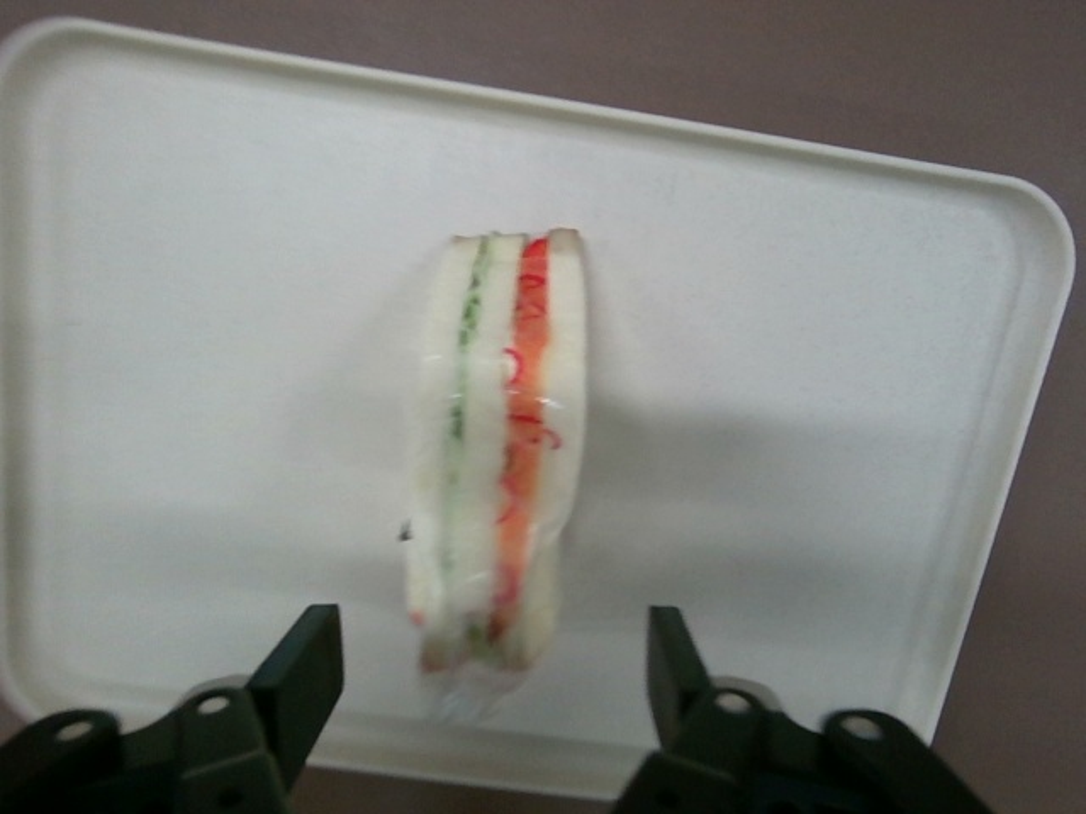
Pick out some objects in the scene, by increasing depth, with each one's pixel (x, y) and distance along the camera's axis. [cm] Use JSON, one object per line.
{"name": "wrapped sandwich", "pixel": [501, 416], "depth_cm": 18.4}
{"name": "white tray", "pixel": [818, 370], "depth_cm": 25.3}

